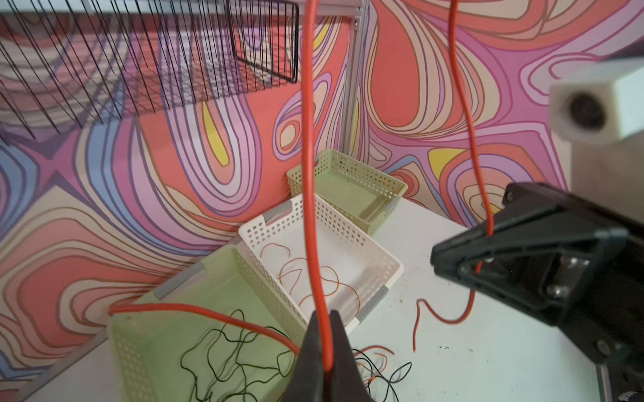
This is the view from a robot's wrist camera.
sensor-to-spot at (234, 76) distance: 448 mm
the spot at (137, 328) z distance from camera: 373 mm
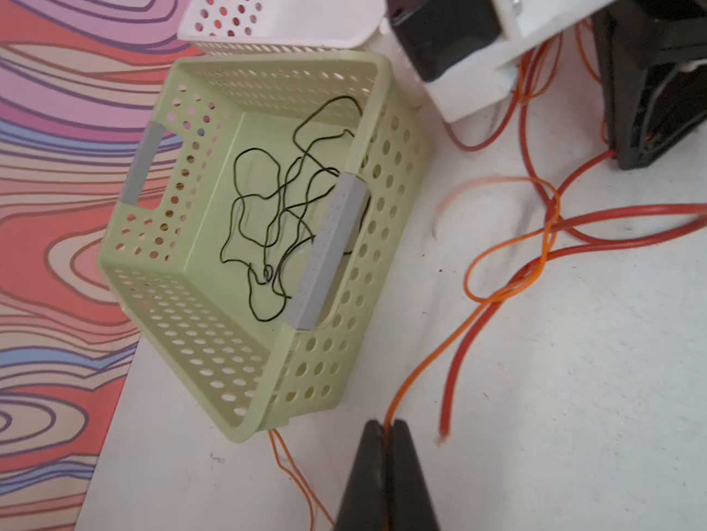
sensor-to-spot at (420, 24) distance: 110 mm
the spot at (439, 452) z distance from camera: 218 mm
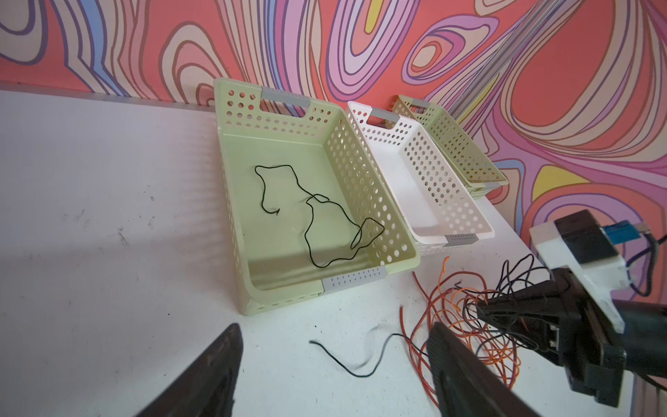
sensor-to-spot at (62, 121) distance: 280 mm
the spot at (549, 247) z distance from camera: 206 mm
